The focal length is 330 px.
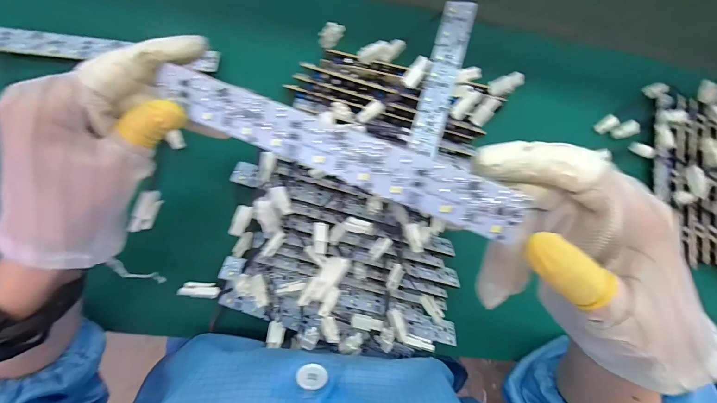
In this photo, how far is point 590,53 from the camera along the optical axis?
1.397 ft

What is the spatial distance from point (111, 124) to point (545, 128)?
0.495 meters

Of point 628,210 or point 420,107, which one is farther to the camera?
point 420,107

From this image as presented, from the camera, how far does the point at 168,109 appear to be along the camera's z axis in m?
0.166

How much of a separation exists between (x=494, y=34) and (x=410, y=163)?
0.475 metres

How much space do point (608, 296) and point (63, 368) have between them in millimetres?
351

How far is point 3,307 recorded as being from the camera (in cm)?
18.8

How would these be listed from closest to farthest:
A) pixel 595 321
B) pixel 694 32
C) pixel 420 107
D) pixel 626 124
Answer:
1. pixel 595 321
2. pixel 420 107
3. pixel 626 124
4. pixel 694 32

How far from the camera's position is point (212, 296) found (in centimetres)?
25.6

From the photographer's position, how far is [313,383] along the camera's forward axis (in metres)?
0.207

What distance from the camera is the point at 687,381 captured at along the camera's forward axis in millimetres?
149

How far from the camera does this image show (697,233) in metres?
0.378

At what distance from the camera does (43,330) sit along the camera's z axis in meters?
0.211

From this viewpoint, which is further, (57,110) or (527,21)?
(527,21)

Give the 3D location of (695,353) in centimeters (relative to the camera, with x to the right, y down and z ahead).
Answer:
(15.1, 6.8, 14.6)

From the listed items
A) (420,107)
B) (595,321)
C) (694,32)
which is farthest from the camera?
(694,32)

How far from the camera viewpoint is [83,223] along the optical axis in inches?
6.80

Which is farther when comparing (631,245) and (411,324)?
(411,324)

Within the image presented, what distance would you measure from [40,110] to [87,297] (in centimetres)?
20.2

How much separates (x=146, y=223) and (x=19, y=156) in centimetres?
6.6

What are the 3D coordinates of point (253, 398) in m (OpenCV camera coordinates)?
(-0.062, 0.117, 0.194)

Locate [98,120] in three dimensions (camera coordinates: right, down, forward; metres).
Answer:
(-0.129, -0.040, 0.162)

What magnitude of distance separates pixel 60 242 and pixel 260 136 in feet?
0.391
